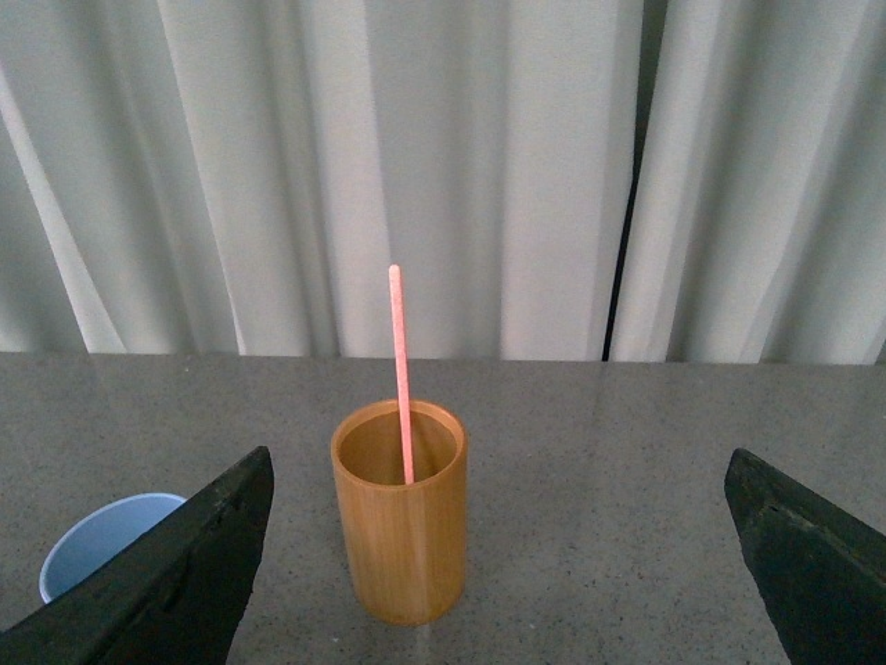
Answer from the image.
Query: If I drew a straight line from the chopstick seen at (399, 367) to the holder seen at (402, 542), how long would it be (cm)? Answer in JSON.
Result: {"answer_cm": 10.5}
Query: i need the depth for the holder
Measure in cm. Answer in JSON.
Result: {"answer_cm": 31.8}
Query: Along the viewing direction, how far away is the chopstick (cm)? Answer in JSON.
Result: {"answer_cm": 35.2}
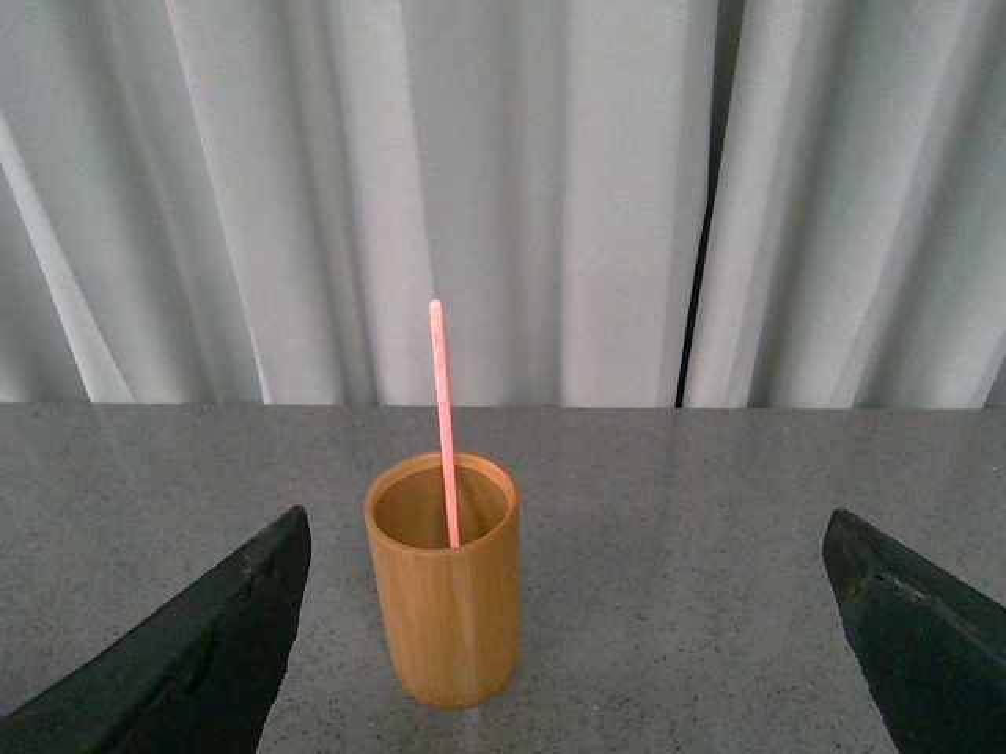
Query: If I drew a straight line from the chopstick seen at (444, 415) to the holder seen at (444, 589), how long would it be (cm)? Answer in JSON.
Result: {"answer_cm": 9.3}
Query: i need the depth for the chopstick
Measure in cm. Answer in JSON.
Result: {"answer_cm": 34.8}
Query: Along the viewing direction, how far away is the holder (cm)? Answer in JSON.
Result: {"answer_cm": 30.8}
